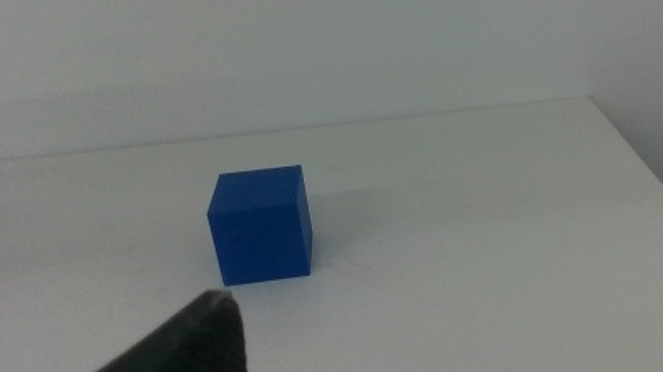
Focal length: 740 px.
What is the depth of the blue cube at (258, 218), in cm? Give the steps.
Physical size ≈ 7.0 cm
Endpoints: (252, 169), (266, 279)
Size in the image = sqrt((266 - 252)^2 + (279 - 169)^2) = 111 px
Distance from the camera = focal length * physical size / size in the image = 740 * 7.0 / 111 = 46.7 cm
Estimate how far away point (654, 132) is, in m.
0.704
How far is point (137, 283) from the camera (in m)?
0.458
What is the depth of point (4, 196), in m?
0.583
